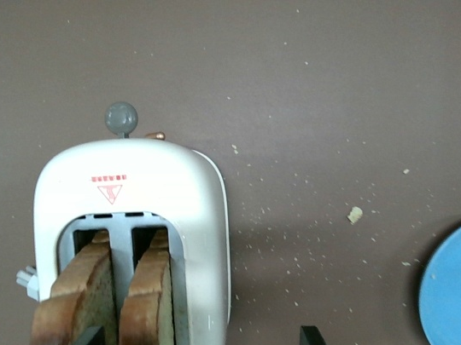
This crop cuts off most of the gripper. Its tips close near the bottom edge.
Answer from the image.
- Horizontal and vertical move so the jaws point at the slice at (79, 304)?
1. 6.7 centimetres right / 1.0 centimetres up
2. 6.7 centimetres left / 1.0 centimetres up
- 2.
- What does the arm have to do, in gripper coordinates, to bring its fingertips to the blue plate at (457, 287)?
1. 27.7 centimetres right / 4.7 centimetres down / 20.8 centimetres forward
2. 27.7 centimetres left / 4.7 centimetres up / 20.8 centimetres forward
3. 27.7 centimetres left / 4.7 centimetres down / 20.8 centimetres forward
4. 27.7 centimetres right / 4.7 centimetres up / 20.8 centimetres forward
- 1.
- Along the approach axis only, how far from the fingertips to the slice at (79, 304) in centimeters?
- 1.2 centimetres
